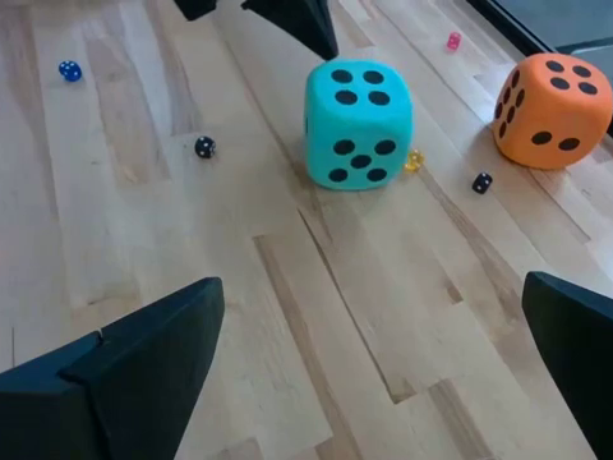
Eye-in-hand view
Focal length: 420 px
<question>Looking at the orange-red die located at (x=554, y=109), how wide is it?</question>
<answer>I'd estimate 10.1 cm.</answer>
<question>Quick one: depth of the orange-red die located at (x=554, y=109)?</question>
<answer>35.5 cm or so.</answer>
